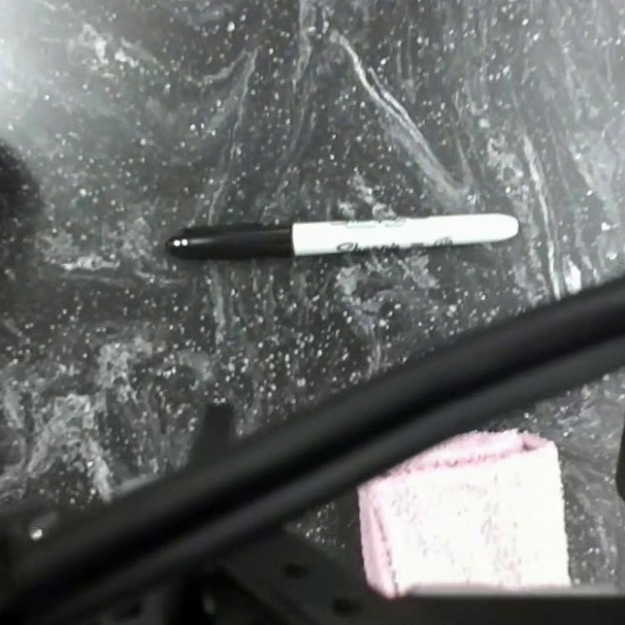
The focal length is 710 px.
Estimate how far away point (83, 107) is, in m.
0.293
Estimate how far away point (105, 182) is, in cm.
29.5
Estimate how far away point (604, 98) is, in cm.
27.8
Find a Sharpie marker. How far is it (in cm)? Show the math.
Pixel: (241, 241)
Opposite edges: (167, 244), (517, 229)
Span in pixels = √((517 − 167)² + (244 − 229)²) = 350 px
Physical span ≈ 13.9 cm
Distance = focal length × physical span / span in pixels = 710 × 13.9 / 350 = 28.2 cm
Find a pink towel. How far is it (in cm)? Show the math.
Pixel: (461, 512)
Opposite edges: (360, 519), (561, 507)
Span in pixels = √((561 − 360)² + (519 − 507)²) = 201 px
Physical span ≈ 7.7 cm
Distance = focal length × physical span / span in pixels = 710 × 7.7 / 201 = 27.2 cm
